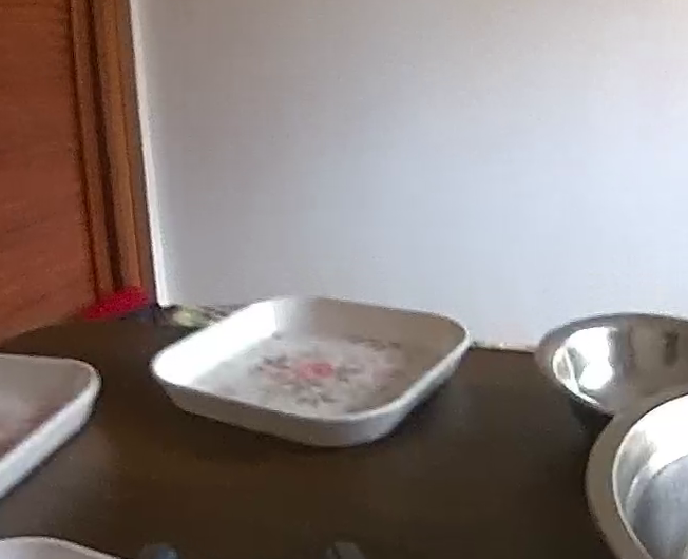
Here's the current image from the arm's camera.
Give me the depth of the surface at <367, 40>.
Around 209 centimeters.
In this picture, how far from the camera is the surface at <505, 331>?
Around 217 centimeters.
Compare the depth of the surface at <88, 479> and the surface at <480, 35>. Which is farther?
The surface at <480, 35>.
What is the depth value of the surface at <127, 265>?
Around 138 centimeters.
